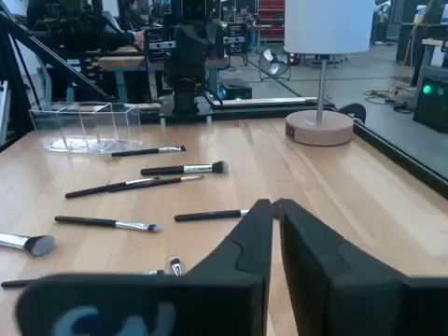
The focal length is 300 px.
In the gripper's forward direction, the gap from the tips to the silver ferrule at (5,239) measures 7.4 in.
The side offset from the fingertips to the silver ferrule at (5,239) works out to 10.8 in to the left.
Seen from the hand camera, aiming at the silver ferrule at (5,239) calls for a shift down.
